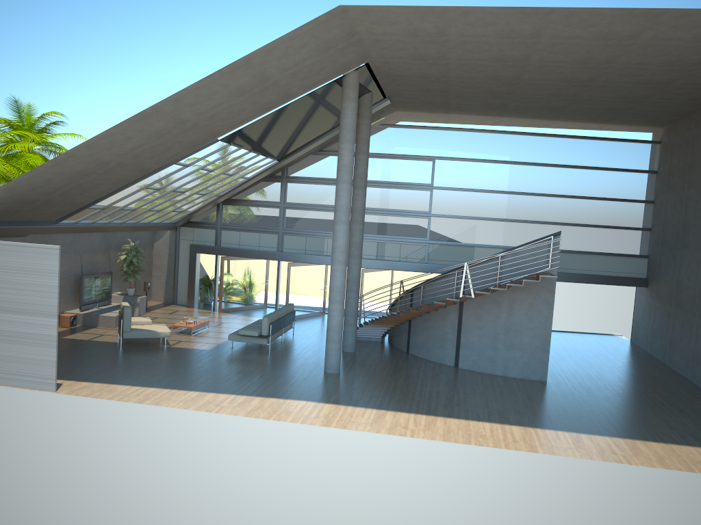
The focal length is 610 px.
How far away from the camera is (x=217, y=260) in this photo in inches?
846

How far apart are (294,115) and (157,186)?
4101 mm

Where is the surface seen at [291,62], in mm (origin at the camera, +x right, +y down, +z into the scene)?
(-1126, -3809, 11547)

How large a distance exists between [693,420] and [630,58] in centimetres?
738

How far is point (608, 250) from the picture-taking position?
1992 cm

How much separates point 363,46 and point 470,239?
909 centimetres

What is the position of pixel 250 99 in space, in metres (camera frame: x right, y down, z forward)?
(-2.06, -3.38, 12.56)

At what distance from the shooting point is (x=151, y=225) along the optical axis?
1976cm

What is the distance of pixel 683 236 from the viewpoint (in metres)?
17.0

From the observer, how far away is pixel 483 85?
15149 millimetres

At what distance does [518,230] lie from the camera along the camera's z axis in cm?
1982

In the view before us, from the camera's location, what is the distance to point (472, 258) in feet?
65.2

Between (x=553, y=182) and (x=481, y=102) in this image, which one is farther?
(x=553, y=182)

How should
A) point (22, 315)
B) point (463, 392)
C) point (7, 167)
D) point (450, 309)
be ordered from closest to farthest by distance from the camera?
point (22, 315) → point (463, 392) → point (450, 309) → point (7, 167)

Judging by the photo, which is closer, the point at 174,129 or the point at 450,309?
the point at 174,129

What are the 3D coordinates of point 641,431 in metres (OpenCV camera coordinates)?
(5.46, 3.18, 11.39)

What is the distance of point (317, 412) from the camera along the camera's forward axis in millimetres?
11246

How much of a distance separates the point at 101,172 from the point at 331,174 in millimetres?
8700

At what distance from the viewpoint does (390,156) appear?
65.1ft

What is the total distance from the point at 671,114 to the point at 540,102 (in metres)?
3.90

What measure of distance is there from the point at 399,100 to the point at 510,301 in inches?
270

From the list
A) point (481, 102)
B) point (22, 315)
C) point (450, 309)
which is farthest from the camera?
point (481, 102)

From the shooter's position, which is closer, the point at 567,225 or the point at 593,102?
the point at 593,102
